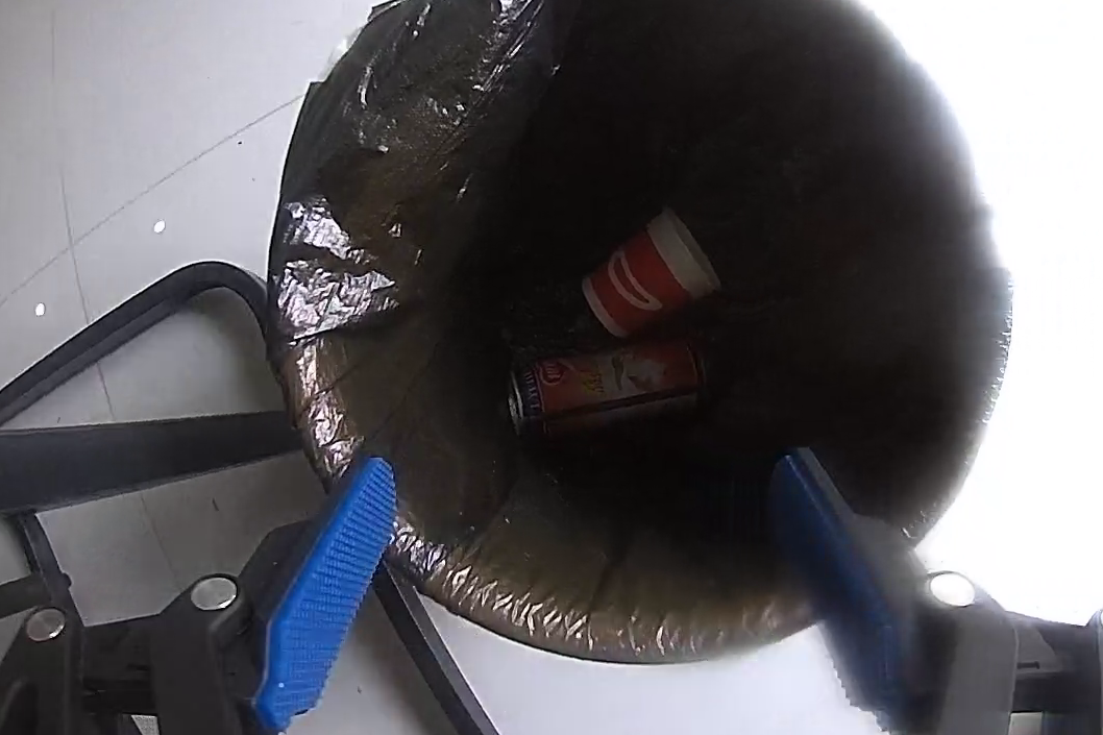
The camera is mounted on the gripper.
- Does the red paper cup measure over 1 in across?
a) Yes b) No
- a
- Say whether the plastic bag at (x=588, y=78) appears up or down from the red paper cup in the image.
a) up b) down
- a
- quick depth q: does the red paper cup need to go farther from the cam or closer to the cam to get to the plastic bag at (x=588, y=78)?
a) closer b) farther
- a
